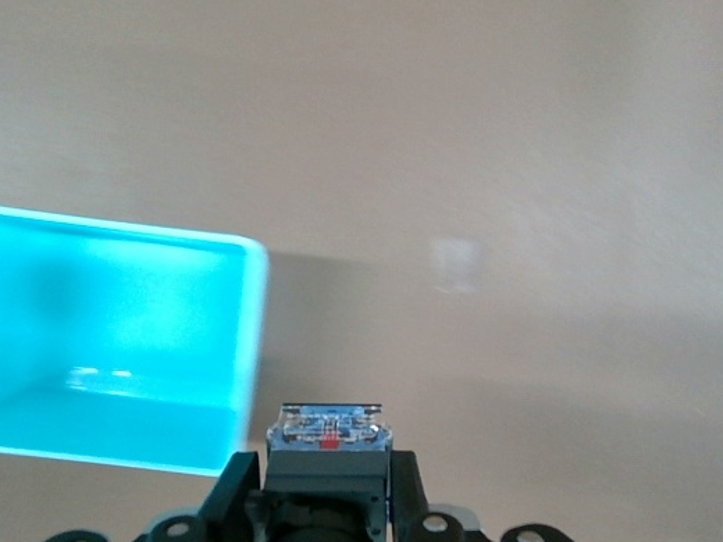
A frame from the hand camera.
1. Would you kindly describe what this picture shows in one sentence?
A bright cyan open container sits on the left of a plain beige-grey surface, with a black gripper holding a clear part with blue and red details visible at the bottom edge.
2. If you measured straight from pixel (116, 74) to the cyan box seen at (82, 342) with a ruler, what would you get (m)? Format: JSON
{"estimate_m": 0.152}
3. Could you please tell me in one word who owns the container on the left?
Unknown
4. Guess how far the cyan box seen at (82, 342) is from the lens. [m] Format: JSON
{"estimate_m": 0.304}
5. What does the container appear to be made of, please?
It appears to be made of plastic.
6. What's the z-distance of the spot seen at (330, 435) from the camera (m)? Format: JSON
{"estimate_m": 0.158}
